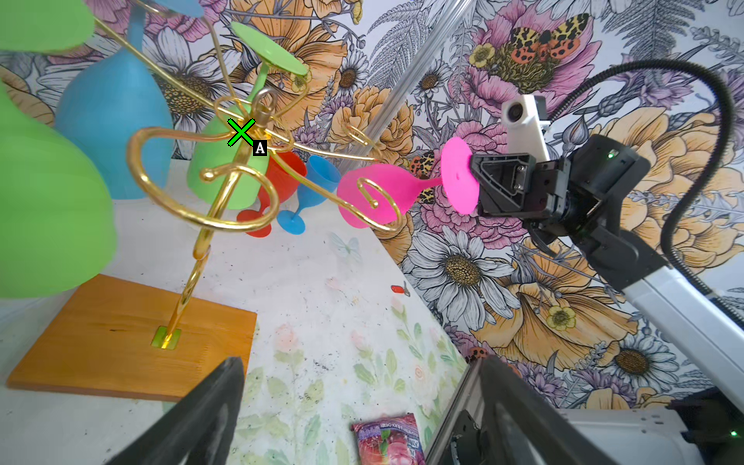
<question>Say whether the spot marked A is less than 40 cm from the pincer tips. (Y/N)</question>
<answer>Y</answer>
